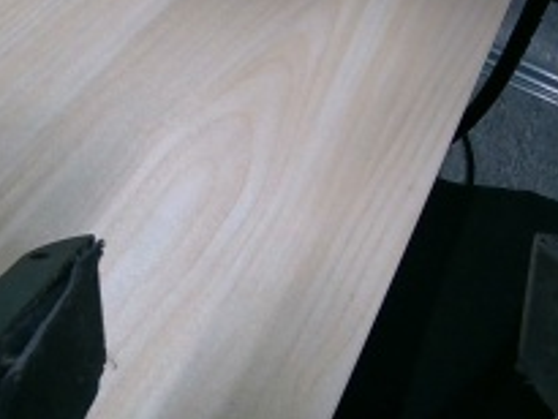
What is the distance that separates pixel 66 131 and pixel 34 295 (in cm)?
10.8

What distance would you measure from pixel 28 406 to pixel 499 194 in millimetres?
311

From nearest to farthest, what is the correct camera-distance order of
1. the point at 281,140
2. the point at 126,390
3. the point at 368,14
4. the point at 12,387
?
the point at 12,387 → the point at 126,390 → the point at 281,140 → the point at 368,14

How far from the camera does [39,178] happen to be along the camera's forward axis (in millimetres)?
163

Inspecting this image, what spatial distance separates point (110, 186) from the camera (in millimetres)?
166

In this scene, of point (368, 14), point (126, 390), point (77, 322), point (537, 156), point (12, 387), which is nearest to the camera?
point (12, 387)

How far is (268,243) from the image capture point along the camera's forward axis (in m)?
0.17

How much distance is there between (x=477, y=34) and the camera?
0.772 feet

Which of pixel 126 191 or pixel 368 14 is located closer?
pixel 126 191

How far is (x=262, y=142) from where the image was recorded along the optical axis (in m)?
0.18

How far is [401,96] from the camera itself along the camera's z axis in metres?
0.21

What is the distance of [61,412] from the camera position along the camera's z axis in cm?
7.9

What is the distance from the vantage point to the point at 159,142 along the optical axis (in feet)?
0.58

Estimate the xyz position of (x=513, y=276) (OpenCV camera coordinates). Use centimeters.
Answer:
(11.7, 3.4, 29.8)

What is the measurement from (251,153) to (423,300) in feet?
0.48

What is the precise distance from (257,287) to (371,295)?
0.104 ft

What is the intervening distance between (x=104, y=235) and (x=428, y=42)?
14.3 centimetres

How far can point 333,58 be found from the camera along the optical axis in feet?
0.70

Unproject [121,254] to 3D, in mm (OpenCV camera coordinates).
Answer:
(-42, 12, 155)

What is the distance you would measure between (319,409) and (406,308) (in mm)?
153

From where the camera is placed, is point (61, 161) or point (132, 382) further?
point (61, 161)

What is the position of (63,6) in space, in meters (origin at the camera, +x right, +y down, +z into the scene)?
(-0.074, -0.069, 0.202)

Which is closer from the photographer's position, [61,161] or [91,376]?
[91,376]
